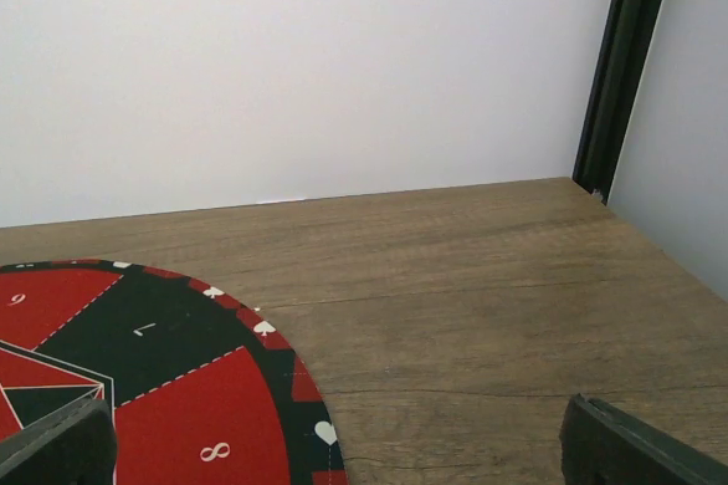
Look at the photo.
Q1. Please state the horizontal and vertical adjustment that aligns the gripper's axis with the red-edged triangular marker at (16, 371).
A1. Left 0.191 metres, then down 0.115 metres

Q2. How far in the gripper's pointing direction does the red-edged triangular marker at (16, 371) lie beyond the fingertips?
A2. 0.158 metres

